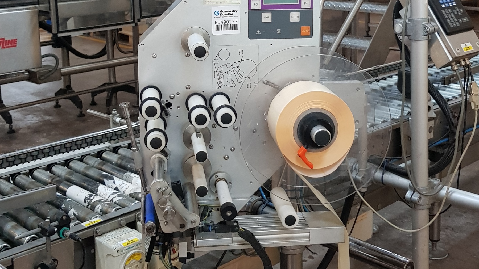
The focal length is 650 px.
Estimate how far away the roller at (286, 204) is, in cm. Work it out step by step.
Edges: (274, 187), (294, 226)
True size ≈ 9.2 cm
Size in the image = √((294 − 274)² + (226 − 187)²) = 44 px
Depth = focal length × true size / size in the image = 650 × 9.2 / 44 = 135.9 cm
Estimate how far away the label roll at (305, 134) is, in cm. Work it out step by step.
Edges: (310, 81), (310, 177)
True size ≈ 19.8 cm
Size in the image = 177 − 81 = 96 px
Depth = focal length × true size / size in the image = 650 × 19.8 / 96 = 134.1 cm
